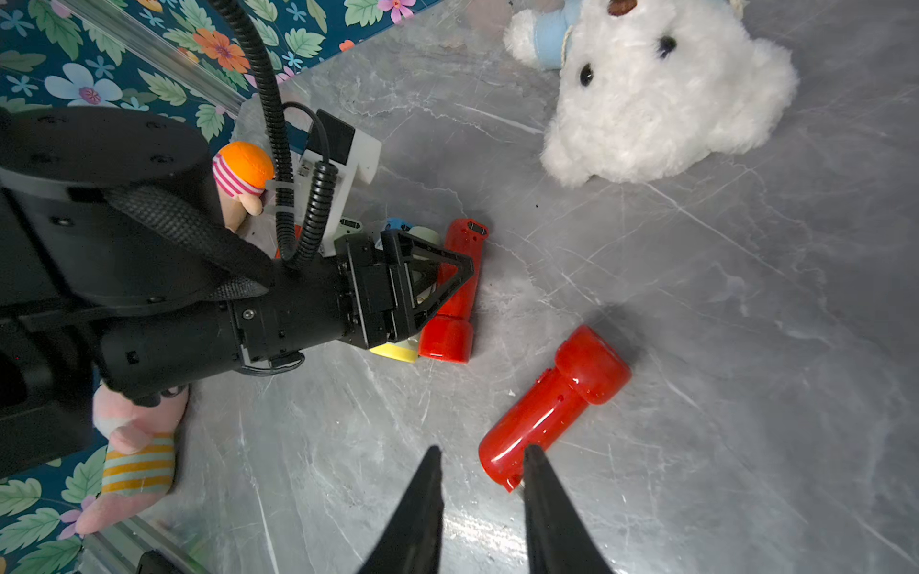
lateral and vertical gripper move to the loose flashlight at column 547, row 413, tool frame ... right 5 centimeters, then down 8 centimeters
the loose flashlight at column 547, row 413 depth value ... 22 centimeters
